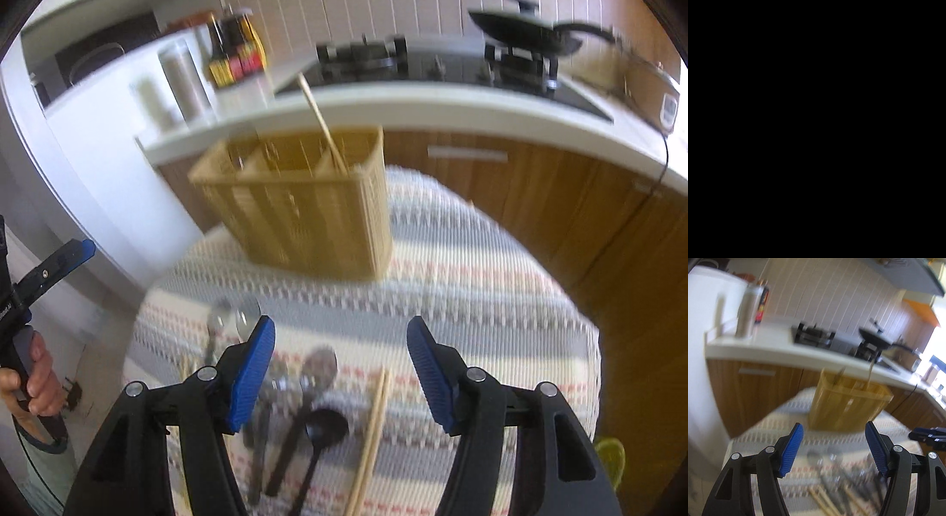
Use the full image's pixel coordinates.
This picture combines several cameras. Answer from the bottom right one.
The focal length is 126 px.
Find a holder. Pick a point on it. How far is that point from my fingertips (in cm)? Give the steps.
Where the fingertips would meet: pixel (834, 426), depth: about 13.1 cm
Holder: pixel (849, 405), depth: about 27.4 cm
Forward = object depth - fingertip depth = 27.4 - 13.1 = 14.3 cm
Right of the fingertips: about 3.3 cm
Down from the fingertips: about -0.8 cm
Total distance = sqrt(forward^2 + right^2 + down^2) = sqrt(14.3^2 + 3.3^2 + (-0.8)^2) = 14.7 cm
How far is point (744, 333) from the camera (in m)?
0.326
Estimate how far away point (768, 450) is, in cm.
7.1
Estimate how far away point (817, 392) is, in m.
0.288
